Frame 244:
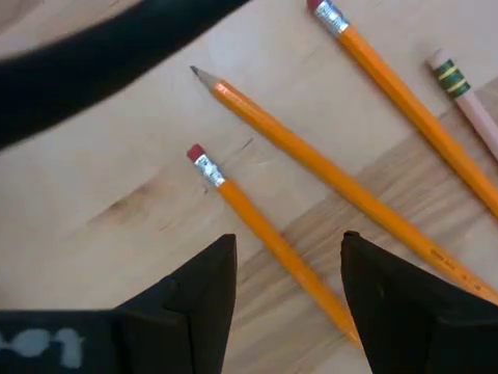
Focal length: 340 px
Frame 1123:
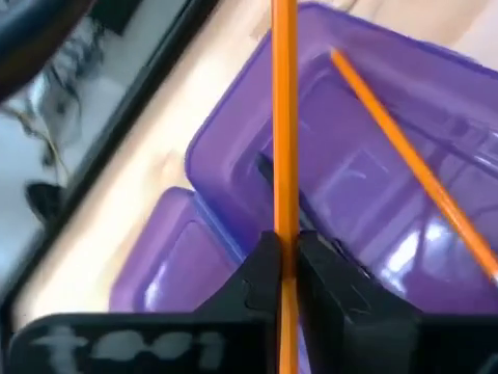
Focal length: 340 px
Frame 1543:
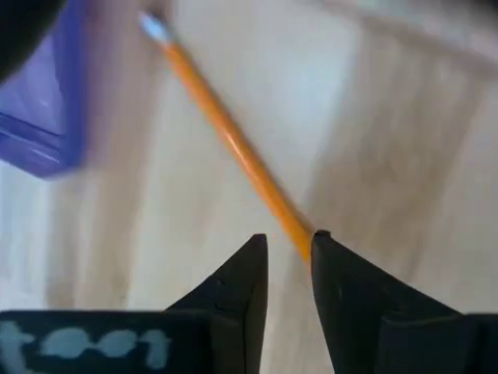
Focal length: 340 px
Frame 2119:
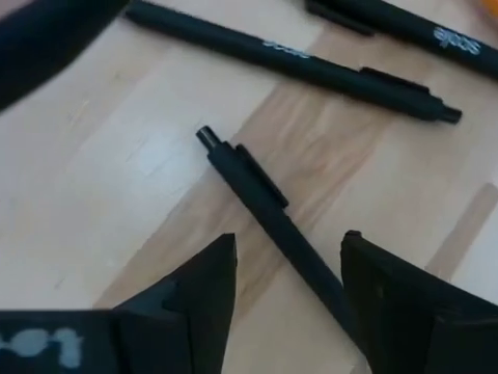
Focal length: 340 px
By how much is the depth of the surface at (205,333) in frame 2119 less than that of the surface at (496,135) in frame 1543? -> 0.045 metres
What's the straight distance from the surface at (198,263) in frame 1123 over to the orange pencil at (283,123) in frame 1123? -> 0.173 metres
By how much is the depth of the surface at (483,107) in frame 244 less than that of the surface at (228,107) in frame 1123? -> 0.095 metres
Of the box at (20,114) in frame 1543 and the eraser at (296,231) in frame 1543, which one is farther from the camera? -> The box
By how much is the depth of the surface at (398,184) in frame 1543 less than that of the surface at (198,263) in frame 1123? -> 0.118 metres
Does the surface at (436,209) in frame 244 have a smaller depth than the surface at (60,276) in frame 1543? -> Yes
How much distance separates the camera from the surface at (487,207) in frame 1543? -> 0.114 metres
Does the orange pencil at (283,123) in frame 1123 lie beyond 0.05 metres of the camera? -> Yes
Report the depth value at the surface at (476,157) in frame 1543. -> 0.113 metres
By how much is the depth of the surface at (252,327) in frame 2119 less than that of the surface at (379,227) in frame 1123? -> 0.056 metres
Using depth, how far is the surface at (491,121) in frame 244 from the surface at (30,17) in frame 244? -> 0.196 metres
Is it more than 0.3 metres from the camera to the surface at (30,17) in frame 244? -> No
